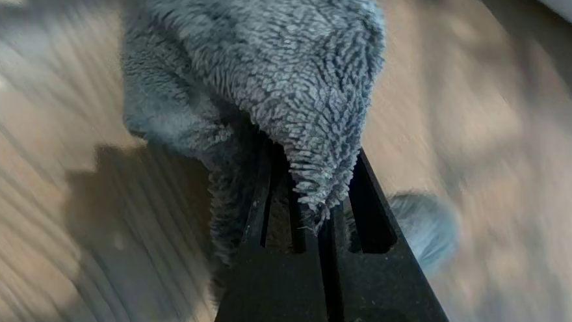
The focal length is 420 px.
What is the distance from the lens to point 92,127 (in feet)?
0.522

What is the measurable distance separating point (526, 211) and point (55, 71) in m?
0.303

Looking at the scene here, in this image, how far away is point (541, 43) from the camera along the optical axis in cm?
28.5

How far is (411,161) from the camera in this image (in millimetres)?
245

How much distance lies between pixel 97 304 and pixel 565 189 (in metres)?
0.324

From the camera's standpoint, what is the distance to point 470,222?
0.911ft

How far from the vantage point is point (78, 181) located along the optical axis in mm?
160

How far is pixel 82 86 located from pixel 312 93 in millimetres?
106

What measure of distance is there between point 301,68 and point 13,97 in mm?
113

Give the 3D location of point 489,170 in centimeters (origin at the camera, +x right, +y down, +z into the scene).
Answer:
(13.1, 0.6, 27.6)

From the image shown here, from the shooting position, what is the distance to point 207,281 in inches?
7.65

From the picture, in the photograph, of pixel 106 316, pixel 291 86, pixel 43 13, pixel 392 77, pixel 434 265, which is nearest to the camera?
pixel 291 86

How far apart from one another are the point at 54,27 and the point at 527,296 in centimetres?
34.7

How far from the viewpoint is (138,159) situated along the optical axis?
17.0 centimetres

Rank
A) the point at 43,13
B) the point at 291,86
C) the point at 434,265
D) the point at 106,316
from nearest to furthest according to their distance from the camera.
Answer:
the point at 291,86 < the point at 43,13 < the point at 106,316 < the point at 434,265

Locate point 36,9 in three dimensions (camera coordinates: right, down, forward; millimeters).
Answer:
(-88, -53, 143)

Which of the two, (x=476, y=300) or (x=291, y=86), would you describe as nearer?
(x=291, y=86)

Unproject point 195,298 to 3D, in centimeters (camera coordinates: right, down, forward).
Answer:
(-4.1, 6.2, 19.3)

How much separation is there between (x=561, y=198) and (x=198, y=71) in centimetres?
31.6

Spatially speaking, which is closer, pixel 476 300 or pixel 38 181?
pixel 38 181

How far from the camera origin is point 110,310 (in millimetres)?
174

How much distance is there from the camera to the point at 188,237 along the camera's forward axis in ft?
0.612

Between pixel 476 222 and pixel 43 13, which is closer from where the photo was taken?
pixel 43 13
